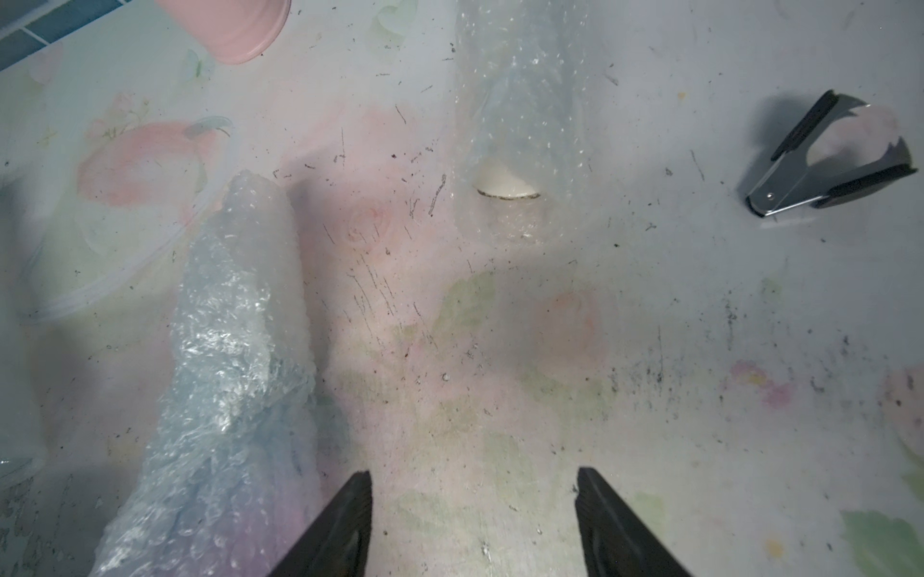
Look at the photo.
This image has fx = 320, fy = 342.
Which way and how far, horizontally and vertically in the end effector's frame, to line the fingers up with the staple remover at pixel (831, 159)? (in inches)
It's 7.5 inches to the right and 2.9 inches up in the gripper's frame.
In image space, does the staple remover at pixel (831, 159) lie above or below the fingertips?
In the image, the staple remover at pixel (831, 159) is above the fingertips.
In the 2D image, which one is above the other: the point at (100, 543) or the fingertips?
The fingertips appear above the point at (100, 543) in the 2D image.
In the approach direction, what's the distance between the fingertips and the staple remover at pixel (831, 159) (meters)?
0.123 meters forward.
